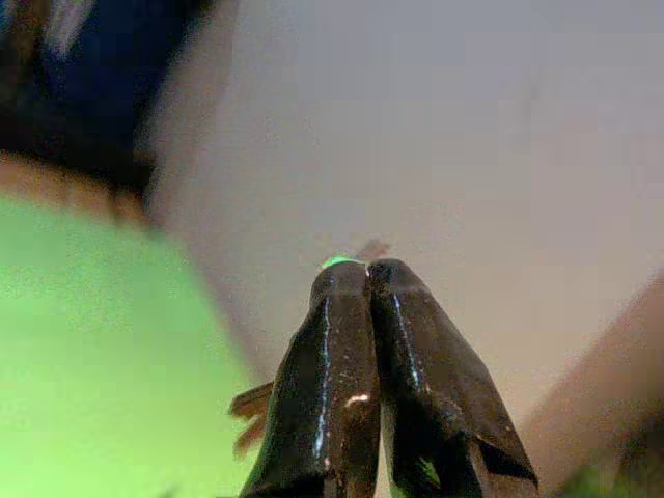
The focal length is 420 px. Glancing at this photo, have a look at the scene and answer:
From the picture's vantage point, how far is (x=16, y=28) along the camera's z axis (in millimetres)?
926

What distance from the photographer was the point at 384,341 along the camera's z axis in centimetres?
7.0

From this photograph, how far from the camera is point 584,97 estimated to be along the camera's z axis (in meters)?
0.358

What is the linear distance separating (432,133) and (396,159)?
48 millimetres

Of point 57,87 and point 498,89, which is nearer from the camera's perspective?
point 498,89

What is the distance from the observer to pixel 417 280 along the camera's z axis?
0.086 m

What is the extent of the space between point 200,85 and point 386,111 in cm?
52.4

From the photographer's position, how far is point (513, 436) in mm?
62

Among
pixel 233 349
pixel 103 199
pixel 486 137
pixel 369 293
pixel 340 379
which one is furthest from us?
pixel 103 199

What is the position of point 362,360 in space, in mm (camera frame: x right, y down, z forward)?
(4, 17, 63)

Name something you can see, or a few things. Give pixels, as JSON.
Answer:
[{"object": "keys", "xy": [253, 412]}]

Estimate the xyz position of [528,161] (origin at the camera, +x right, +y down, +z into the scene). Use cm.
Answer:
(17.6, -8.0, 37.6)

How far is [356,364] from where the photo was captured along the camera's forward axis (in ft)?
0.205

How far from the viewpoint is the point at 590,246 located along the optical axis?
1.077 ft

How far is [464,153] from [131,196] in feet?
2.468

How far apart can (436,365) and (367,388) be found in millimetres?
12

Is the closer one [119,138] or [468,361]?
[468,361]

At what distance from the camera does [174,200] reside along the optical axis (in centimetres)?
82.0
